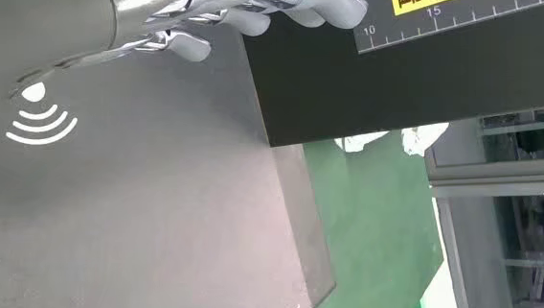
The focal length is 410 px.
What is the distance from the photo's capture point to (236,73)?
275 millimetres

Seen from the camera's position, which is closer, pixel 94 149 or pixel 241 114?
pixel 94 149

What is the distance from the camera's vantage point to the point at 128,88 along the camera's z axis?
20.8 cm

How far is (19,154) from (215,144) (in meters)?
0.114

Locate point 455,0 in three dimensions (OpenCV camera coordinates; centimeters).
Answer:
(8.7, -7.3, 19.9)

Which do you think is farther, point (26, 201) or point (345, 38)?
point (345, 38)

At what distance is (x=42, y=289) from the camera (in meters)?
0.167

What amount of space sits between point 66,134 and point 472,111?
0.636 ft

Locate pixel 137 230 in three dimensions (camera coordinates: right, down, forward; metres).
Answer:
(-0.068, 0.039, 0.206)

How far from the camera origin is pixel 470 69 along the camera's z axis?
0.204 metres

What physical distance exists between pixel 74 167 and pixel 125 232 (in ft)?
0.136

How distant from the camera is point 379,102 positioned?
23.7 centimetres

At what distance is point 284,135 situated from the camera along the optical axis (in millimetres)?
285

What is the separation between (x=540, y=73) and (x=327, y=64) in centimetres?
10.7

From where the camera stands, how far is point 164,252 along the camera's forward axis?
0.217m

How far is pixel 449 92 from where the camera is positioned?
0.213m

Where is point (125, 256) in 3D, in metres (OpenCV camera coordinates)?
(-0.072, 0.050, 0.199)

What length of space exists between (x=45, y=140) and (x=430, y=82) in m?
0.188

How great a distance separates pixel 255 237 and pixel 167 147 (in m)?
0.092

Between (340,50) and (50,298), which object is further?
(340,50)

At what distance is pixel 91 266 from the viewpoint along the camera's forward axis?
18.5cm
